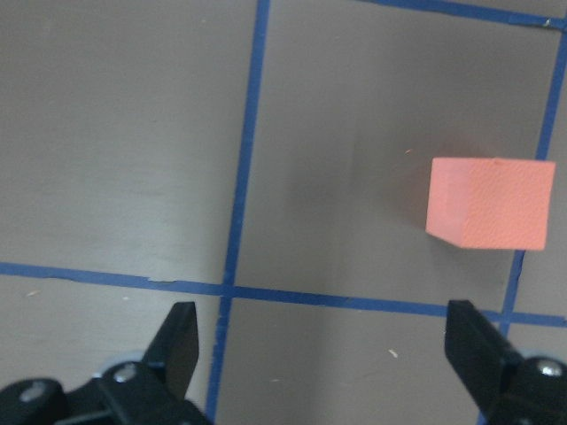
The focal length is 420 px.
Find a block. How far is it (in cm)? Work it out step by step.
Position in the image: (486, 203)
Opposite edges: (487, 248), (493, 158)
Apparent span = sqrt((493 - 487)^2 + (248 - 158)^2) = 90 px
Actual span ≈ 6.2 cm
Distance = focal length * actual span / apparent span = 420 * 6.2 / 90 = 28.9 cm
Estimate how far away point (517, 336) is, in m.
0.363
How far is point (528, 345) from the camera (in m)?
0.365
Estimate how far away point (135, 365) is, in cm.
10.6
